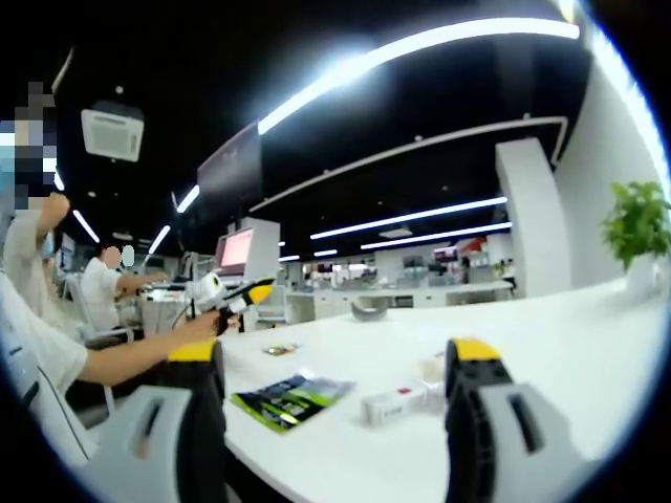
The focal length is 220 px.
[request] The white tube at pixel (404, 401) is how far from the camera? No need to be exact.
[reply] Somewhere near 195mm.
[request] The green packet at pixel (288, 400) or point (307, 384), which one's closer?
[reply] It looks like the green packet at pixel (288, 400) is nearer.
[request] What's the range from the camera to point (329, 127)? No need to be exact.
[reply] I'd estimate 2595mm.
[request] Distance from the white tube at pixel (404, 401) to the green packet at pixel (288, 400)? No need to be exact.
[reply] roughly 151mm
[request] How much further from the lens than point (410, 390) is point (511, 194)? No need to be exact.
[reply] About 1841mm further away.
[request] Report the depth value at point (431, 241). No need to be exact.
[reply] Roughly 5385mm.
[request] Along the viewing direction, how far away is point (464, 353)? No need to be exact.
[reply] Looks like 78mm.
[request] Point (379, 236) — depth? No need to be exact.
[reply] Maybe 5426mm.
